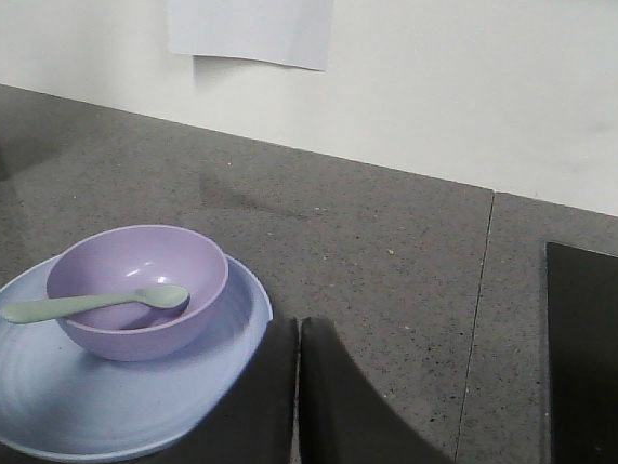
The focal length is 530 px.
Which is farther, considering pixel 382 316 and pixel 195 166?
pixel 195 166

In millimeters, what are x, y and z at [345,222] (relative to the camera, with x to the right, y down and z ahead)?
(41, -11, 590)

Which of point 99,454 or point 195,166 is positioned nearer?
point 99,454

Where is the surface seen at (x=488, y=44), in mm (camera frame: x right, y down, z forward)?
(197, -206, 592)

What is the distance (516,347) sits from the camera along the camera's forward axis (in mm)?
444

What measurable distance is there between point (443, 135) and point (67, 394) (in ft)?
1.63

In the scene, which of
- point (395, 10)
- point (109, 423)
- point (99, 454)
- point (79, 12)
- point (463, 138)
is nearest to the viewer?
point (99, 454)

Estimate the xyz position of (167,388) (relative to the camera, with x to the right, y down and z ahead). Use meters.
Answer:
(-0.099, 0.110, 0.379)

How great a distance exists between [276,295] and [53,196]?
29.7 centimetres

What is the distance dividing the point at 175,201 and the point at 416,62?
322 mm

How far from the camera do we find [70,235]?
0.54 meters

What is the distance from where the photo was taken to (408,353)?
1.413 ft

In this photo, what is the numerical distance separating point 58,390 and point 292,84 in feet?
1.54

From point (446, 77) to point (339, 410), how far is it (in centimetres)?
60.3

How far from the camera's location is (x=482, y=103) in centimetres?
62.6

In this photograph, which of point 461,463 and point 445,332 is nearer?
point 461,463

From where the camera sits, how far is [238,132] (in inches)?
29.93

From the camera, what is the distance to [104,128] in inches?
29.75

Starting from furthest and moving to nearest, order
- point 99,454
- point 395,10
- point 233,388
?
point 395,10
point 99,454
point 233,388

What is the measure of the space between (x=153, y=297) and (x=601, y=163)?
1.664ft

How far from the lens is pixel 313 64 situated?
2.198 feet

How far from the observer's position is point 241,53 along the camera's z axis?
2.238 ft

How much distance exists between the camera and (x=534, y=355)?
43.9 centimetres
